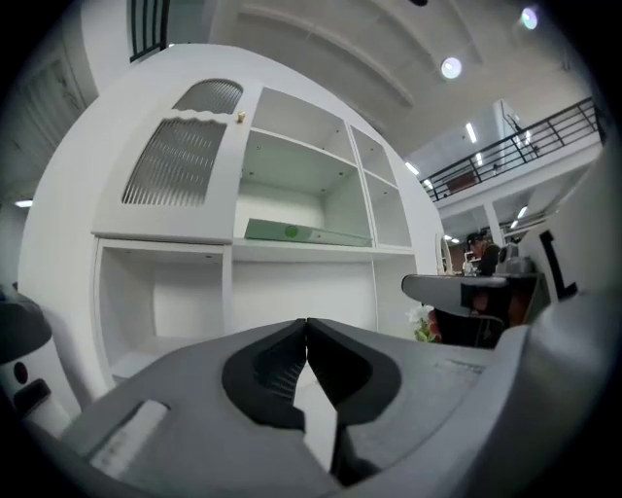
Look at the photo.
(1) Please report the distance between the lens and the spot at (x=251, y=129). Answer in a sentence.
Solution: Looking through the camera, the spot at (x=251, y=129) is about 31.6 cm away.
(2) what depth is the spot at (x=178, y=242) at
Answer in a sentence.
Solution: In camera coordinates, the spot at (x=178, y=242) has a depth of 20.7 cm.
(3) The spot at (x=363, y=203) or the thin green slab at (x=305, y=232): which one is nearer the camera? Answer in a sentence.
Solution: Weighing the spot at (x=363, y=203) against the thin green slab at (x=305, y=232) for camera distance, the nearer is the thin green slab at (x=305, y=232).
(4) Which is closer to where the photo was taken from, the spot at (x=430, y=224) or the spot at (x=207, y=220)? Answer in a sentence.
Solution: Depth-wise, of the spot at (x=430, y=224) and the spot at (x=207, y=220), the nearer is the spot at (x=207, y=220).
(5) Does the spot at (x=256, y=295) lie beyond 68 cm of the camera? Answer yes or no.
Solution: no
(6) Find out if the spot at (x=230, y=321) is farther than 10 cm from the camera
Answer yes or no.
Solution: yes
(7) Can you estimate how far the thin green slab at (x=305, y=232) is from the spot at (x=363, y=203)? Answer in a sentence.
Solution: The segment joining the spot at (x=363, y=203) and the thin green slab at (x=305, y=232) has a length of 28.6 cm.
(8) Roughly how far is the spot at (x=178, y=242) from the spot at (x=207, y=220) in the actual scene? Answer in a sentence.
Solution: distance from the spot at (x=178, y=242) to the spot at (x=207, y=220) is roughly 6.7 cm
